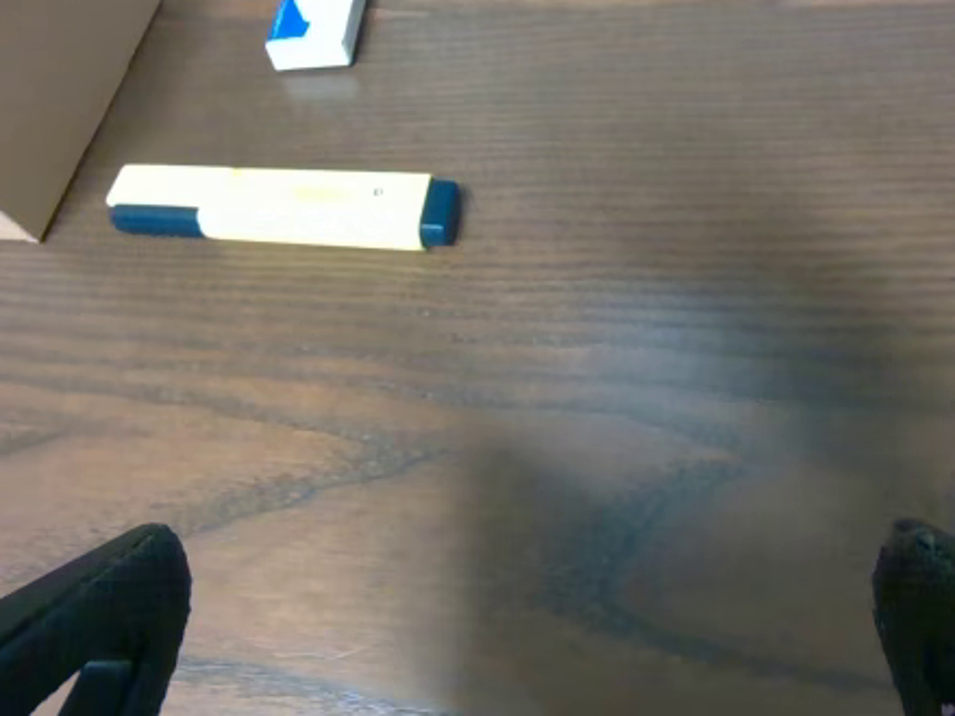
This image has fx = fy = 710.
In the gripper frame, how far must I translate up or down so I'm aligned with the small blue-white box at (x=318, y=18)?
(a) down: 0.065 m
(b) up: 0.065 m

b

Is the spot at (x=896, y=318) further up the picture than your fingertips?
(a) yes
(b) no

a

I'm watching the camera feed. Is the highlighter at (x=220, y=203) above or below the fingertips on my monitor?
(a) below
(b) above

b

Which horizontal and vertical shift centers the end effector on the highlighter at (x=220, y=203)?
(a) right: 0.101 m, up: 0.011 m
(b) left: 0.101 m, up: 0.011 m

b

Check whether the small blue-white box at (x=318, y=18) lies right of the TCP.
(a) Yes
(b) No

b

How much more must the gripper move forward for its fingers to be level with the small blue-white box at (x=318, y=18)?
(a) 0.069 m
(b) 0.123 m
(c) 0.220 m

c

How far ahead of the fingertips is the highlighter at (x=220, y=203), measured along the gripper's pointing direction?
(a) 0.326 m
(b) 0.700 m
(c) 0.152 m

c

